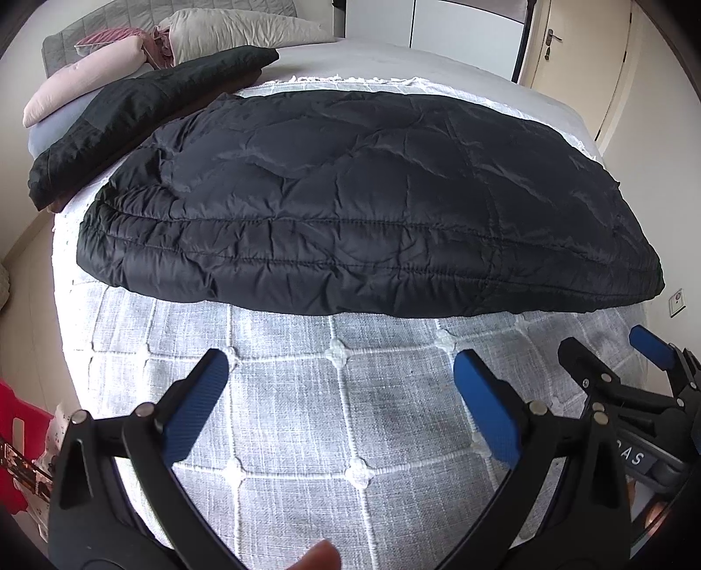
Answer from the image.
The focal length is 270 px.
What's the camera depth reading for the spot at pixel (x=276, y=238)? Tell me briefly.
Close to 15.2 cm.
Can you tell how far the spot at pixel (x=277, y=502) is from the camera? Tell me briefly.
That's 11.1 cm.
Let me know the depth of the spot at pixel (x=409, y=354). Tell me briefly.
Maybe 16.3 cm.
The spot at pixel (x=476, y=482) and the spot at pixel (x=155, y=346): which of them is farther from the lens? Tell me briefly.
It's the spot at pixel (x=155, y=346).
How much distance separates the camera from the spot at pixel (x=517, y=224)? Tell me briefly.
I'd say 14.2 cm.
